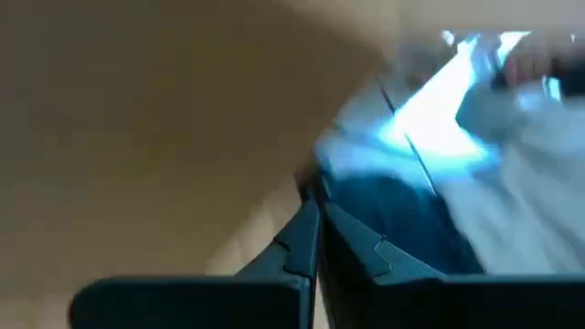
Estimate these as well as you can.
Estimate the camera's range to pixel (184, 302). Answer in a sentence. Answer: The z-distance from the camera to pixel (184, 302) is 1.3 in.
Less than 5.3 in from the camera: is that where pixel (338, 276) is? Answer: Yes
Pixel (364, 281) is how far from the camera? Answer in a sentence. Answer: Pixel (364, 281) sits 2.4 in from the camera.
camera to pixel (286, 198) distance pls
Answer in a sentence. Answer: The camera is separated from pixel (286, 198) by 15.9 in.
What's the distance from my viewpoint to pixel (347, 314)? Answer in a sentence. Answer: The camera depth at pixel (347, 314) is 2.9 in.
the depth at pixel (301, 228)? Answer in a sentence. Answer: From where the picture was taken, pixel (301, 228) is about 3.2 in away.
